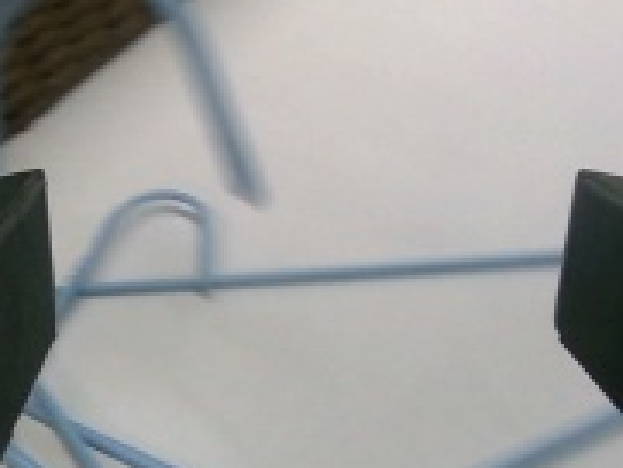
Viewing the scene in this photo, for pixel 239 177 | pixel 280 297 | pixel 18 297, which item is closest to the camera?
pixel 18 297

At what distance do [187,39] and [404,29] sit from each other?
11.9 centimetres

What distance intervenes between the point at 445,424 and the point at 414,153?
12.9cm

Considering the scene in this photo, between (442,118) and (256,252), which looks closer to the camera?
(256,252)

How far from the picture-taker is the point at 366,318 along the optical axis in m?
0.279

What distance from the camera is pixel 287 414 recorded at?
0.258 m

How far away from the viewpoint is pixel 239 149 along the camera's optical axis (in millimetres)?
352

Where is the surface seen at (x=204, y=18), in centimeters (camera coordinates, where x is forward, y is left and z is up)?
(43.4, 6.4, 12.8)

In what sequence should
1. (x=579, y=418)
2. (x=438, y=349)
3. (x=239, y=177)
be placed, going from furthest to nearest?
(x=239, y=177), (x=438, y=349), (x=579, y=418)

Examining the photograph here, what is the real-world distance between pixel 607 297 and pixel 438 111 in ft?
0.854

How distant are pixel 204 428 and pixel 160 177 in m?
0.133

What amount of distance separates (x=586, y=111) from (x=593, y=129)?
0.011 meters

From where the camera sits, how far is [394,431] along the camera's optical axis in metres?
0.249

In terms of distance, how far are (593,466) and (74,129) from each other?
0.932 ft

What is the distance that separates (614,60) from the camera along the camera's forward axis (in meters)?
0.353

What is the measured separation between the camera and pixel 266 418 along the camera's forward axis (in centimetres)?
25.8

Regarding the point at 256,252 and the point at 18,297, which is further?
the point at 256,252

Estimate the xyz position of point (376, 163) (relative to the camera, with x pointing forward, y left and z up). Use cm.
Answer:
(33.2, -2.8, 3.1)

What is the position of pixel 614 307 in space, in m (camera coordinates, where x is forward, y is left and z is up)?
(0.095, -0.036, -0.009)

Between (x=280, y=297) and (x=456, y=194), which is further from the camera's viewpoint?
(x=456, y=194)

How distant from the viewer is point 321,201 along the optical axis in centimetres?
32.2

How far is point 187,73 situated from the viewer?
1.312ft

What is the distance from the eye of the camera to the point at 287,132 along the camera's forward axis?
0.354m
